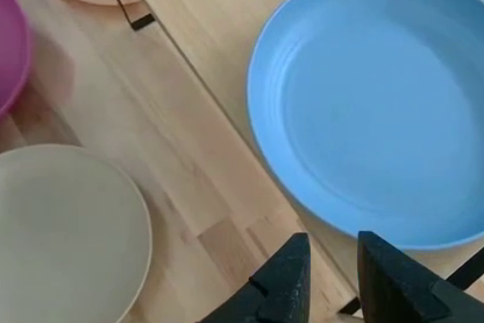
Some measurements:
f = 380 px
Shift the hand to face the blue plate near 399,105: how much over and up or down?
5.6 centimeters to the right, 1.6 centimeters up
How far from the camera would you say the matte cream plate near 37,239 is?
36.1 centimeters
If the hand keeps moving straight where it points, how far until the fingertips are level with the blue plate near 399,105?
15.8 centimeters
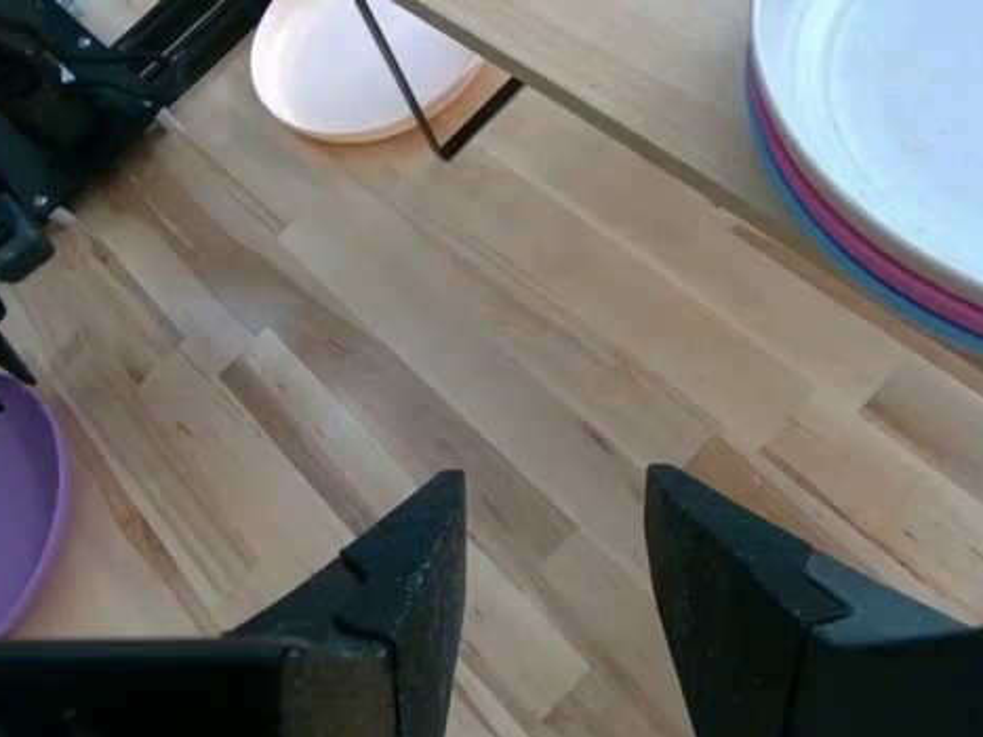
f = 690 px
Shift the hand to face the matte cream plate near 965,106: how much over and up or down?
12.4 centimeters to the right, 6.1 centimeters up
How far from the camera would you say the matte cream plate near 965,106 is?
19.3 centimeters
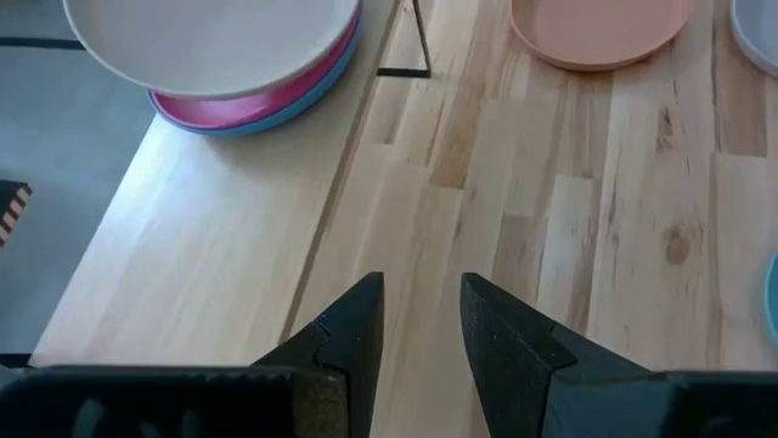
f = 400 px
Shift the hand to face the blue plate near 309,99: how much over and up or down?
7.1 centimeters to the left, 4.2 centimeters up
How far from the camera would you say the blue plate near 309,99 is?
29.0 centimeters
